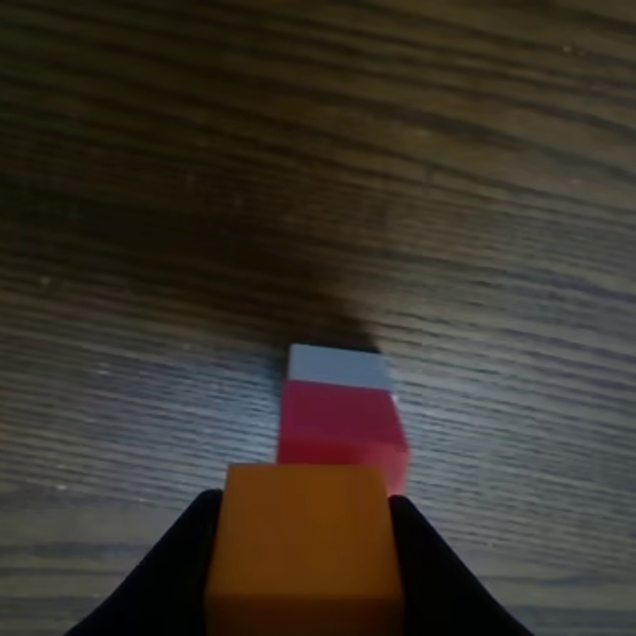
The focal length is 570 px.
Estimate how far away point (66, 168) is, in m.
0.146
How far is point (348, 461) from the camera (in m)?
0.109
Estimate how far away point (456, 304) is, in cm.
15.6
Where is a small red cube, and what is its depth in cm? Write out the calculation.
Position in the image: (341, 439)
Edges: (281, 429), (407, 444)
Size in pixels = sqrt((407 - 281)**2 + (444 - 429)**2) = 127 px
Physical size ~ 2.5 cm
Distance from the camera = focal length * physical size / size in pixels = 570 * 2.5 / 127 = 11.2 cm
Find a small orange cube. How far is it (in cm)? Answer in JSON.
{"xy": [302, 530], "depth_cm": 8.1}
